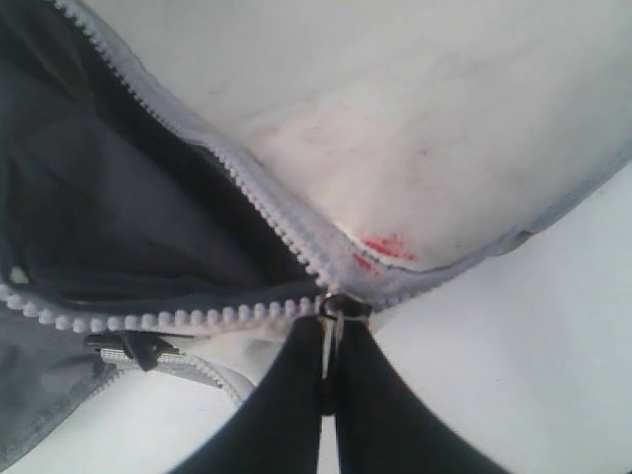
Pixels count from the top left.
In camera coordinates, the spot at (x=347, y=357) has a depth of 9.7 cm.
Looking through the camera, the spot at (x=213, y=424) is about 32.5 cm away.
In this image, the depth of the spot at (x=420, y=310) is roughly 32.7 cm.
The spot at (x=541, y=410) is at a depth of 33.7 cm.
